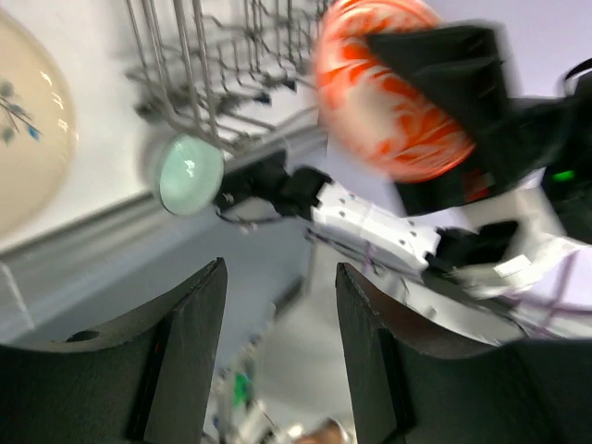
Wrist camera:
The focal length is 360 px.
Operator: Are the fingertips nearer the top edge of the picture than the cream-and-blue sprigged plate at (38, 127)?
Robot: no
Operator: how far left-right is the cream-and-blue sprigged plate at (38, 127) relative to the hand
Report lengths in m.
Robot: left by 0.234
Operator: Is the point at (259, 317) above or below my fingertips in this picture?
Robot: below
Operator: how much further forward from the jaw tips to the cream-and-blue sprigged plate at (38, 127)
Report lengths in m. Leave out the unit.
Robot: 0.195
